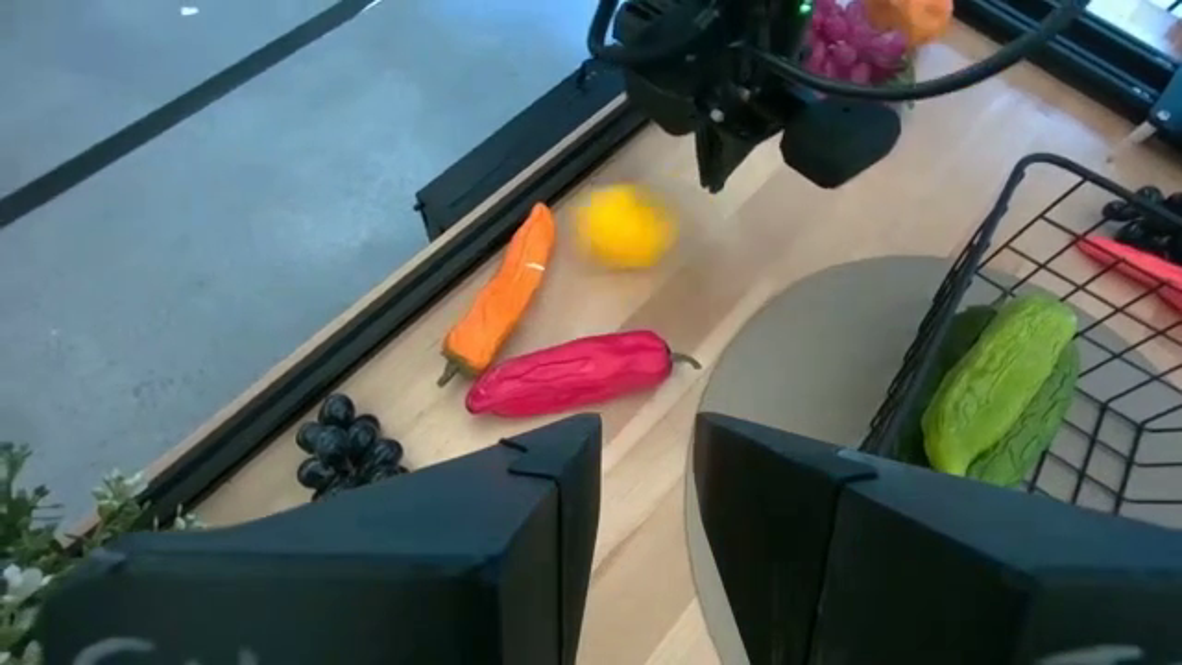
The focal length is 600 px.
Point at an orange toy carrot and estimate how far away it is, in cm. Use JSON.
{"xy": [503, 292], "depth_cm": 37.9}
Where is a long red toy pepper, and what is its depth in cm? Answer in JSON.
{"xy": [562, 370], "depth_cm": 35.7}
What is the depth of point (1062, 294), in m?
0.447
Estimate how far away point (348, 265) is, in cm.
126.1
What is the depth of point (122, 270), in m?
1.214
